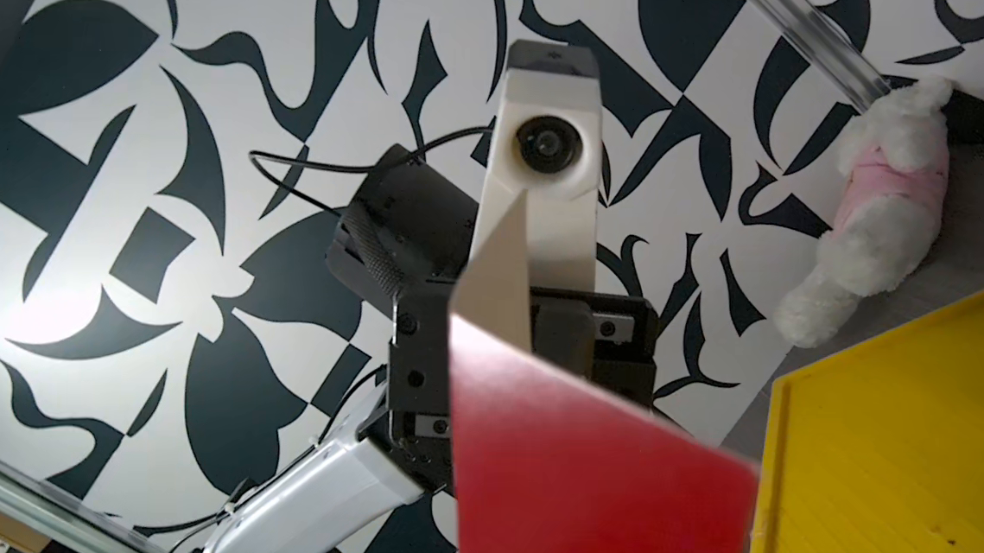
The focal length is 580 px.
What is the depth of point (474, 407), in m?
0.06
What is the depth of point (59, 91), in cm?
65.3
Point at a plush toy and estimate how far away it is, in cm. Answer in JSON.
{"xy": [888, 147], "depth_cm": 60.5}
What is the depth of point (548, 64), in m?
0.17
